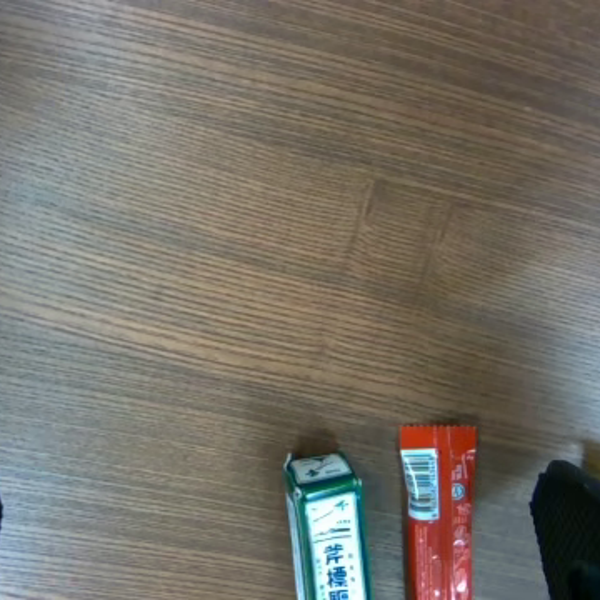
Is the long red packet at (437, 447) inside 8.7 cm of the manipulator's finger tips?
[A] No [B] Yes
[A]
Is the green box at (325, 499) inside 30 cm of the manipulator's finger tips?
[A] No [B] Yes
[B]
